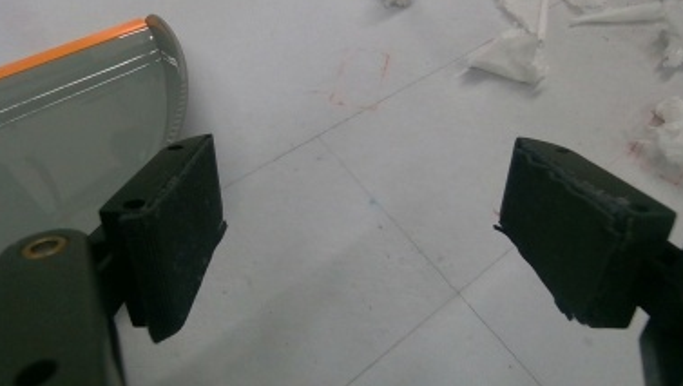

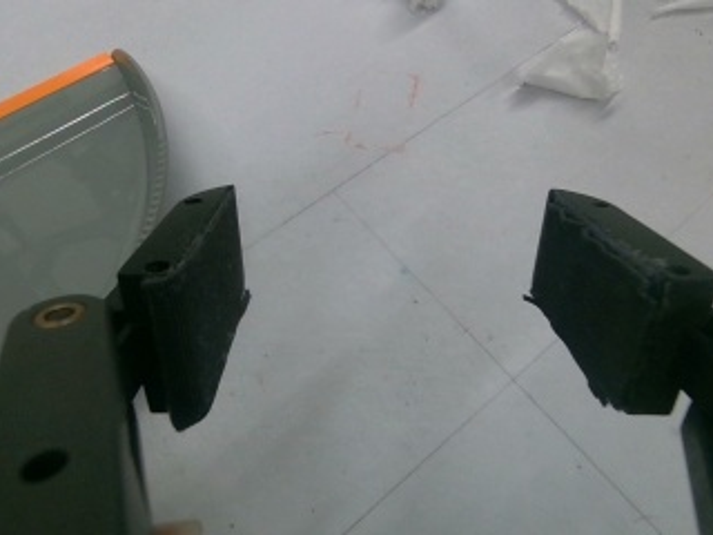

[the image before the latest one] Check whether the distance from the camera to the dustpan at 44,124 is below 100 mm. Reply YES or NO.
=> NO
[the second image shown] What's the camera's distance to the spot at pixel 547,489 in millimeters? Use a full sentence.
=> The spot at pixel 547,489 lies at roughly 135 mm from the camera.
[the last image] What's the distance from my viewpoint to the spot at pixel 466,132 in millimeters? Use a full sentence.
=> The distance between the lens and the spot at pixel 466,132 is 194 mm.
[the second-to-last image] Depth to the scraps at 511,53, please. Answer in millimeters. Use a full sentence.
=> From the lens, the scraps at 511,53 are about 210 mm away.
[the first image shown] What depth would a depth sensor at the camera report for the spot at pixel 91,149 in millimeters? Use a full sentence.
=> The picture puts the spot at pixel 91,149 at a depth of 177 mm.
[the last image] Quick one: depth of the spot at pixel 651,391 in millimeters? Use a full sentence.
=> In camera coordinates, the spot at pixel 651,391 has a depth of 80 mm.
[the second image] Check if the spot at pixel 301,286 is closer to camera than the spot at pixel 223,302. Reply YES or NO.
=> NO
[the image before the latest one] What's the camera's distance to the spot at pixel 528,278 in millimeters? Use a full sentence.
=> The spot at pixel 528,278 appears at a camera distance of 152 mm.
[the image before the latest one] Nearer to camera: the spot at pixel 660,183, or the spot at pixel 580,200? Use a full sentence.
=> For the spot at pixel 660,183 versus the spot at pixel 580,200, closer to the camera is the spot at pixel 580,200.
